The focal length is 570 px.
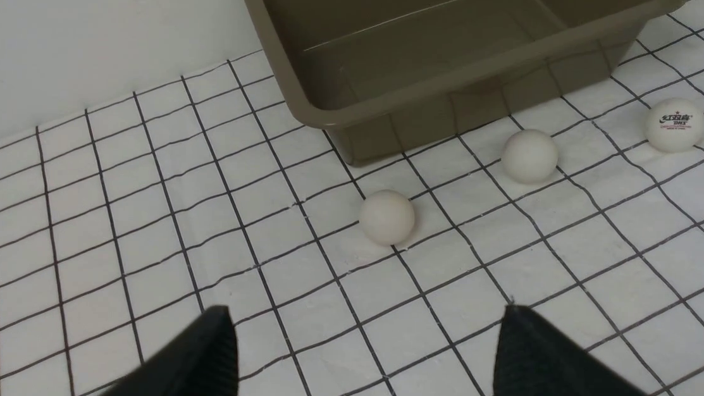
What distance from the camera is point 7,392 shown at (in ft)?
1.270

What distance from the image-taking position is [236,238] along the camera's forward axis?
44.2cm

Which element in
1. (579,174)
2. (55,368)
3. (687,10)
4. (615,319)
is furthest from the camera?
(687,10)

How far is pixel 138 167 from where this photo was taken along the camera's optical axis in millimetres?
502

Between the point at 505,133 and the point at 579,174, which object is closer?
the point at 579,174

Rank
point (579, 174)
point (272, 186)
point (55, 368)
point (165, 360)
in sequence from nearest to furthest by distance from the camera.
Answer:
point (165, 360) → point (55, 368) → point (579, 174) → point (272, 186)

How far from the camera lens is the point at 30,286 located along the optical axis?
438 millimetres

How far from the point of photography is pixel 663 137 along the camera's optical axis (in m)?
0.439

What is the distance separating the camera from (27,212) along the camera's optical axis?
1.591 ft

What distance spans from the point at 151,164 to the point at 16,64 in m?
0.146

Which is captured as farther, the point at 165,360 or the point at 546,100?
the point at 546,100

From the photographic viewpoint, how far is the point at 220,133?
514 mm

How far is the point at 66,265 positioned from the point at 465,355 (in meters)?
0.310

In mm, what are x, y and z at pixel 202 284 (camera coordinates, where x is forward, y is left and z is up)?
(421, 110, -64)

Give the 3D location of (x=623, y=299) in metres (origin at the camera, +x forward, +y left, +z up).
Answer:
(0.374, -0.178, -0.067)

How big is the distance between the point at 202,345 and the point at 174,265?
14.06 inches

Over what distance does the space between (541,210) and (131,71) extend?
39.5 cm

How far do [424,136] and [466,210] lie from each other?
0.071 meters

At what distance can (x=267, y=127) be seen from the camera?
0.513m

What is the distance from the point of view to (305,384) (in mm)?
365

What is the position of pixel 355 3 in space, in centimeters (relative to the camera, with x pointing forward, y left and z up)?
(54.0, -0.3, 18.3)

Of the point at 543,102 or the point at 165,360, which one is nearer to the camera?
the point at 165,360

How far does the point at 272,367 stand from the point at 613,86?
0.365 m
